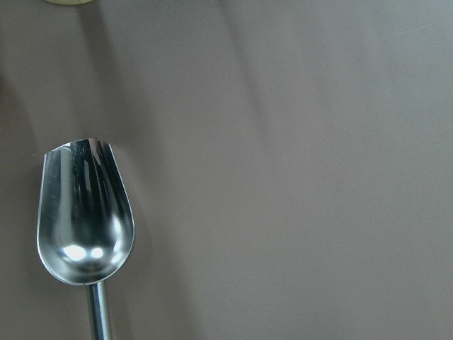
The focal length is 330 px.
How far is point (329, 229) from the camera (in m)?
0.369
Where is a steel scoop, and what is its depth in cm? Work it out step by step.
Pixel: (85, 221)
Endpoints: (37, 236), (132, 240)
Apparent span = √((132 - 37)² + (240 - 236)²) = 95 px
Actual span ≈ 9.6 cm
Depth = focal length × actual span / apparent span = 330 × 9.6 / 95 = 33.3 cm
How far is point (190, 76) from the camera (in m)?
0.362
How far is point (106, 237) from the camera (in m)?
0.332
